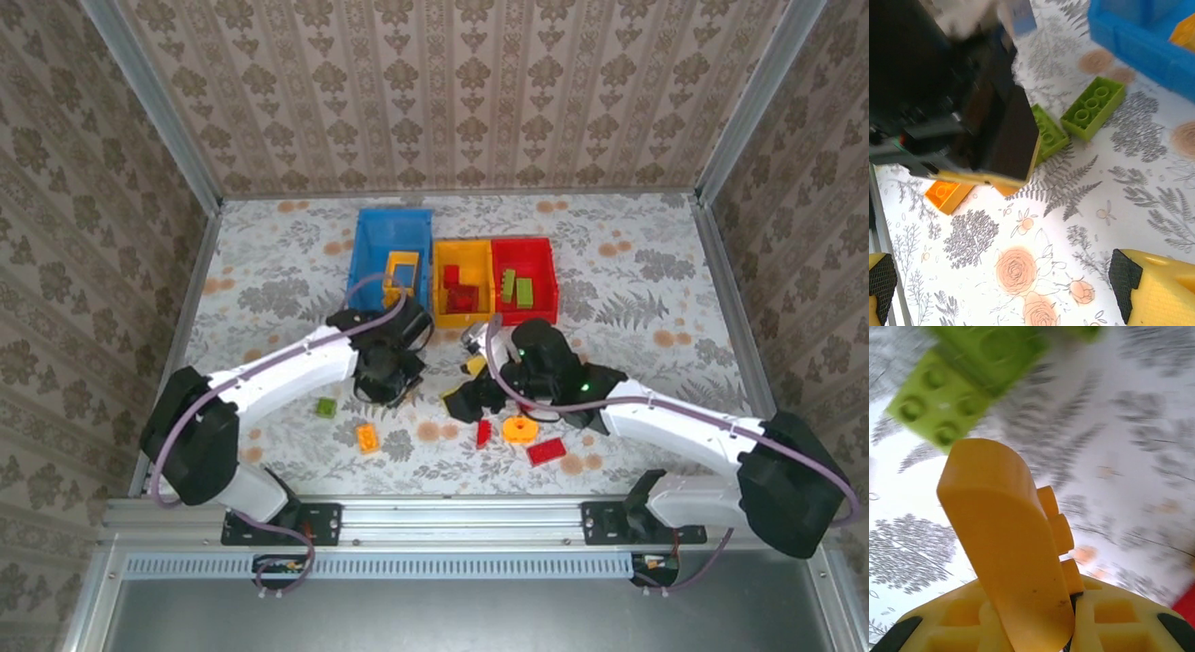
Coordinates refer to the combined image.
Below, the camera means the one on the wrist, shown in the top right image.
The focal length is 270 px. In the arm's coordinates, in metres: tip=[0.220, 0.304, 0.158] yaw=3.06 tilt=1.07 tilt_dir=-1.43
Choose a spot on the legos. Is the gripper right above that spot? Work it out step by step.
Legos: at (1092, 109)
Going straight down, the gripper lands at: (1072, 303)
Gap right in the image ≈ 0.051 m
Gap up in the image ≈ 0.164 m
Image right, in the arm's axes = (cos(yaw), sin(yaw)) = (cos(3.06), sin(3.06)) = (-0.997, 0.082)
Image up, in the arm's axes = (-sin(yaw), cos(yaw)) = (-0.082, -0.997)
Move = gap right * image right + gap up * image up = 0.051 * (-0.997, 0.082) + 0.164 * (-0.082, -0.997) = (-0.064, -0.159) m
Goal = tip + move = (0.220, 0.304) + (-0.064, -0.159) = (0.156, 0.145) m
Distance to move = sqrt((-0.064)^2 + (-0.159)^2) = 0.171 m
Lined up (within 0.02 m)? 0.171 >= 0.02, so no
